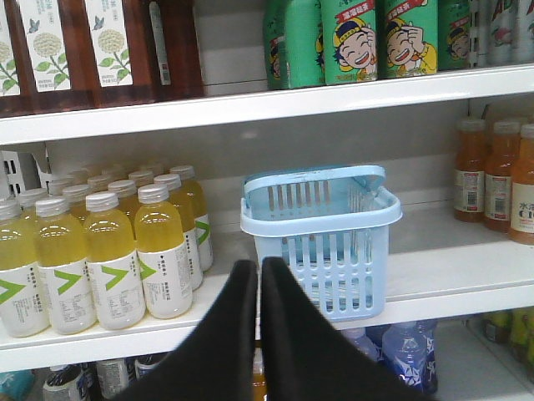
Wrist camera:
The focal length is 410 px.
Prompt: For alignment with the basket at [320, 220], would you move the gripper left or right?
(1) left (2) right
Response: 2

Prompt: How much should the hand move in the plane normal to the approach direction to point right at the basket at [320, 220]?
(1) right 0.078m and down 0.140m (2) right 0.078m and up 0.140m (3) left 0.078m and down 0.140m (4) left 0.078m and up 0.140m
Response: 1

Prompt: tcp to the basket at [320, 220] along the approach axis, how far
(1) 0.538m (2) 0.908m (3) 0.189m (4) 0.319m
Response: 4

